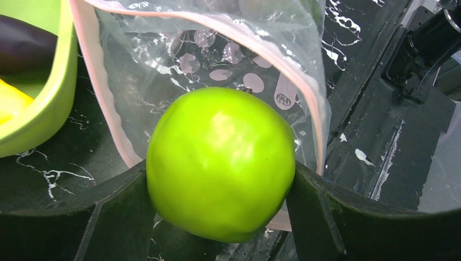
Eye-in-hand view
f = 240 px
the green apple located at <221, 160> how wide
Roughly is fine.
Answer:
Something like 7 cm.
How far is the bag located at <165, 47> from me, looking through this camera? Roughly is fine.
Answer:
Estimated at 27 cm.
How far from the camera would you say the green apple located at <221, 160> is? Roughly is fine.
Answer:
Maybe 9 cm.
